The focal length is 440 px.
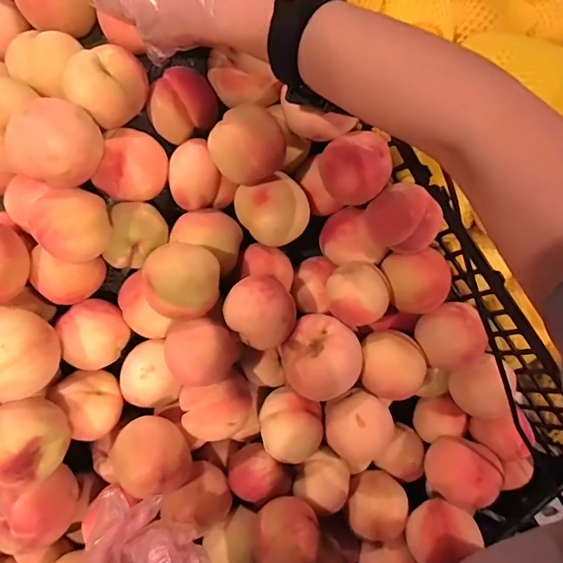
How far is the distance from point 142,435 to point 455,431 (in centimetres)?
34.8

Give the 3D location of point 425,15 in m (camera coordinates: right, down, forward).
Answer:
(0.147, -0.271, 0.451)

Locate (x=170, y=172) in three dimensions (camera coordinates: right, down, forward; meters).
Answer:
(-0.109, -0.107, 0.434)

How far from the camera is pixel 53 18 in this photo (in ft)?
1.36

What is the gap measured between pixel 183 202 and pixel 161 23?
0.15 meters

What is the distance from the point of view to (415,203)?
39.8 centimetres

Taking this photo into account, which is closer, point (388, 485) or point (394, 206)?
point (394, 206)

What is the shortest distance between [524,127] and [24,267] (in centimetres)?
40.2

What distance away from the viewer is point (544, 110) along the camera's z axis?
229mm

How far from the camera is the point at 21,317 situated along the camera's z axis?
369 millimetres

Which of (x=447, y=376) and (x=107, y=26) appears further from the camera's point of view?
(x=447, y=376)

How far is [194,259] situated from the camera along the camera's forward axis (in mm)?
378

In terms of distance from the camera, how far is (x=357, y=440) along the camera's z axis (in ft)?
1.42

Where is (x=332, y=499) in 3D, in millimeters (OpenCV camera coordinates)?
(52, 222, 450)

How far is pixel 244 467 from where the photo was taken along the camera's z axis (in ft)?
1.47

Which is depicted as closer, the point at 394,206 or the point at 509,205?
the point at 509,205

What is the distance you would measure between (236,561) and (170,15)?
1.614 ft

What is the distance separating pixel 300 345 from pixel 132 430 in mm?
173

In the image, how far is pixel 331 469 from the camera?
460 millimetres

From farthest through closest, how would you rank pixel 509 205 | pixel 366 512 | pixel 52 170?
pixel 366 512 > pixel 52 170 > pixel 509 205

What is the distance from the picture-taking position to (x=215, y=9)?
31.1 centimetres

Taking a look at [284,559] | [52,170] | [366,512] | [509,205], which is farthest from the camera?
[366,512]

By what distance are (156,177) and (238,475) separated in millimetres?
308
